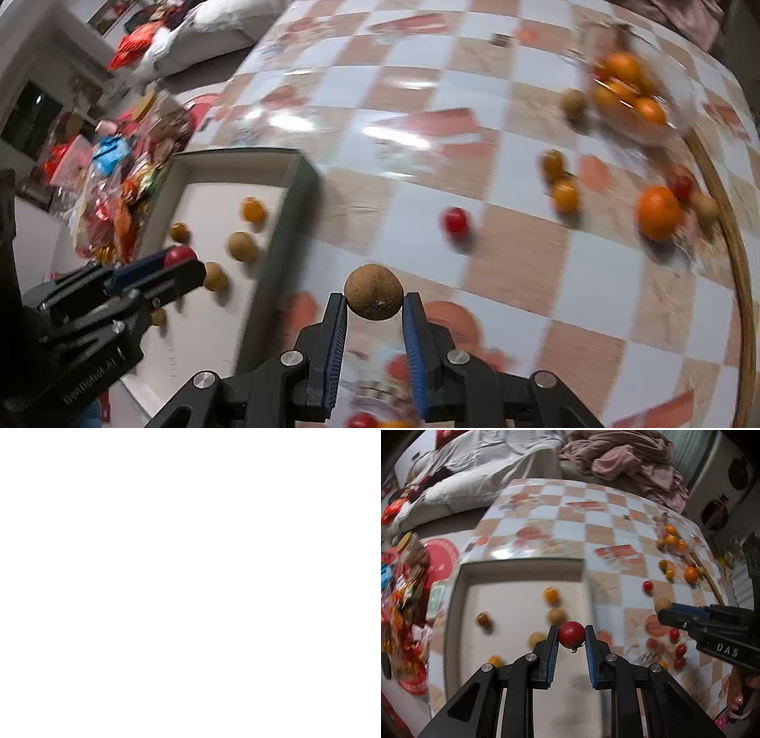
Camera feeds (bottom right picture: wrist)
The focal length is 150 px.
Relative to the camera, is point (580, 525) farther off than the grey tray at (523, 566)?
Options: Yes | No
Yes
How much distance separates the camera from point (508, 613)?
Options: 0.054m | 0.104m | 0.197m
0.197m
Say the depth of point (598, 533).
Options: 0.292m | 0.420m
0.292m
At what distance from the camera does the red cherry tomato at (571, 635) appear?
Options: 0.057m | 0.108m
0.108m
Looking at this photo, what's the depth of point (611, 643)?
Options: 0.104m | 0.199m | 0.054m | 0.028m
0.199m
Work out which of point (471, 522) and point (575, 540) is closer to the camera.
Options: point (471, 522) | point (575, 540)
point (575, 540)
